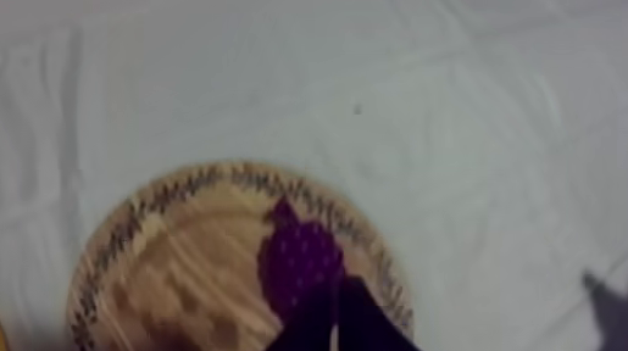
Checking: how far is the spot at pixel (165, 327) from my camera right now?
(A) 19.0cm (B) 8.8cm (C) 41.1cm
C

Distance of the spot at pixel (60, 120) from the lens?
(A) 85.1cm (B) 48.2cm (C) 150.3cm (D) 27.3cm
B

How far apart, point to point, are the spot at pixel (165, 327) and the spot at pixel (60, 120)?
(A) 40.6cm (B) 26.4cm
B

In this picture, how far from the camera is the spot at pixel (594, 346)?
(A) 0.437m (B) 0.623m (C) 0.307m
A

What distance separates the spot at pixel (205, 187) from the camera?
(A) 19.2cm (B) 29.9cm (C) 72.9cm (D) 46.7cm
D

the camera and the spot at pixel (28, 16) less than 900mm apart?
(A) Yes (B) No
A

